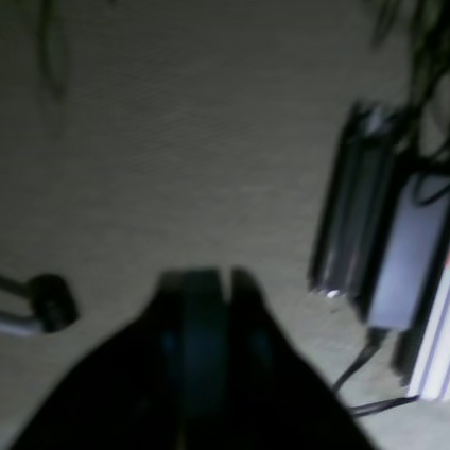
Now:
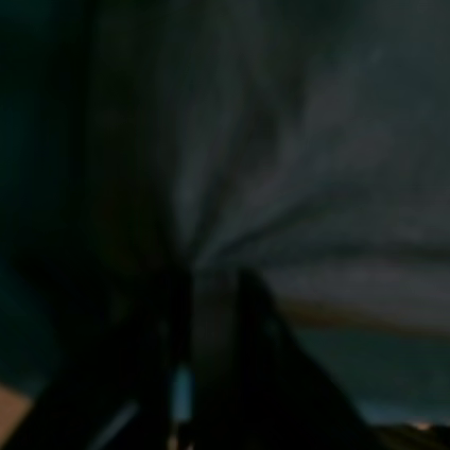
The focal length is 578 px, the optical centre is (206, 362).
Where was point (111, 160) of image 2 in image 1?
out of view
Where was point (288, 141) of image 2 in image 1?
out of view
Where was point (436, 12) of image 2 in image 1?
out of view
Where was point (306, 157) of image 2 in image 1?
out of view
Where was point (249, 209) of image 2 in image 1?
out of view
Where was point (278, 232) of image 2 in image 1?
out of view
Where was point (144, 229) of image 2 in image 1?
out of view
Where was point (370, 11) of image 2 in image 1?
out of view
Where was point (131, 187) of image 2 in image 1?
out of view
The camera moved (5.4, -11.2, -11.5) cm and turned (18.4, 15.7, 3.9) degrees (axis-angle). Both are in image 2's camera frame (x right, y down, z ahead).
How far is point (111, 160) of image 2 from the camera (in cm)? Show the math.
Match in image 1: out of view, so can't triangulate
Depth by eye ≈ 13.2 cm
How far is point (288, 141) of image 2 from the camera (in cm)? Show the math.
Match in image 1: out of view, so can't triangulate
Depth by eye ≈ 13.6 cm
